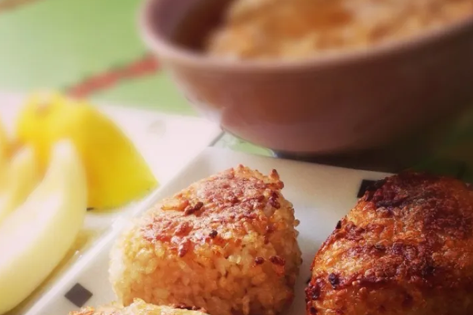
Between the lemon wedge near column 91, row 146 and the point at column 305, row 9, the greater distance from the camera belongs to the lemon wedge near column 91, row 146.
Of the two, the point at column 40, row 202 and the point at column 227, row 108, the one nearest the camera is the point at column 227, row 108.
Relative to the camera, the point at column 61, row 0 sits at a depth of thirty-seven centimetres.
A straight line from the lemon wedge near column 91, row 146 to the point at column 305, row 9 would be eleven centimetres long.
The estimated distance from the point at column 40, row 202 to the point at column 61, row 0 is nine centimetres.
